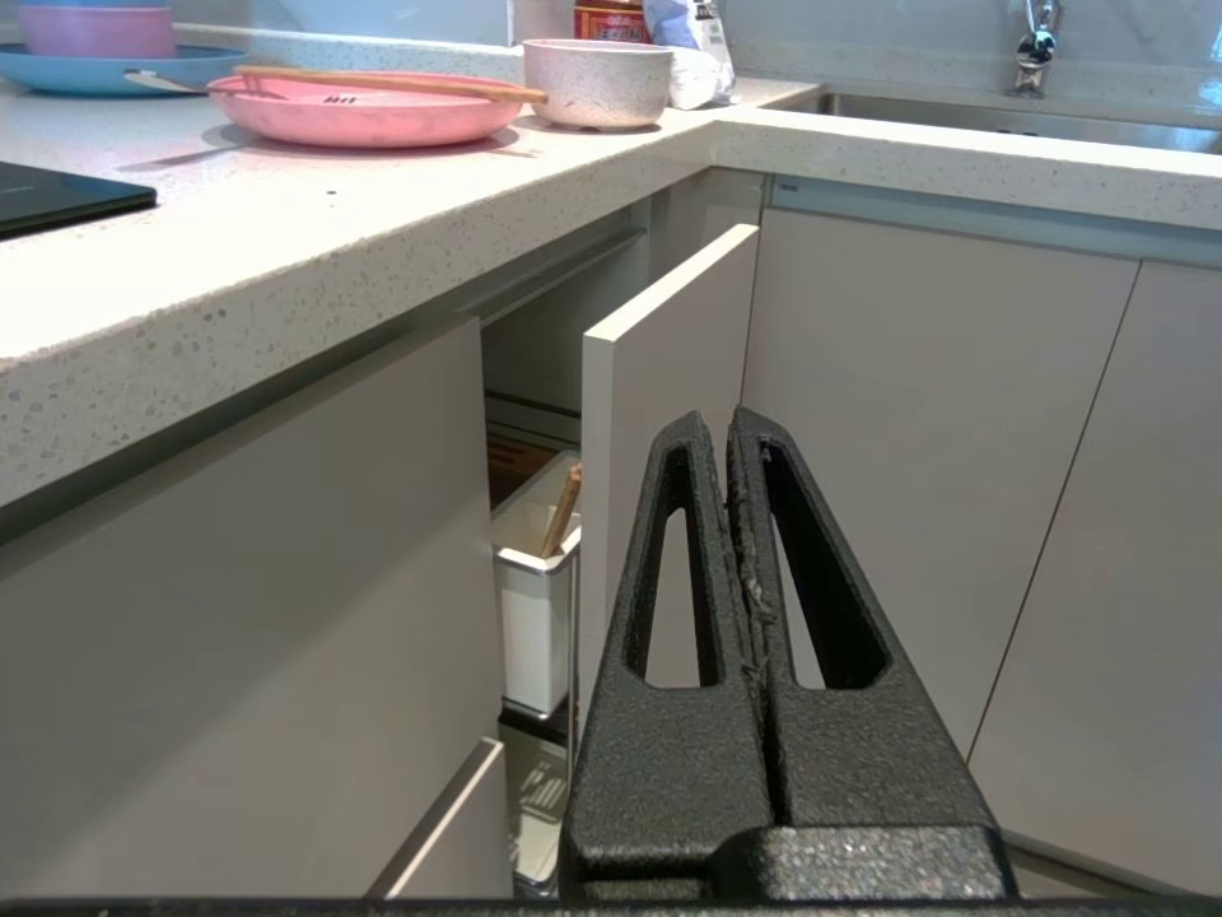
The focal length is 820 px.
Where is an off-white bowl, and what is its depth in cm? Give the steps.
Location: (602, 78)
Edge pixels: (526, 81), (669, 88)
Span in the image = √((669 - 526)² + (88 - 81)²) = 143 px
True span ≈ 10.6 cm
Depth = focal length · true span / span in the image = 820 · 10.6 / 143 = 60.8 cm
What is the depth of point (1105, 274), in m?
0.662
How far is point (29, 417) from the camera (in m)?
0.231
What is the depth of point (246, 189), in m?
0.400
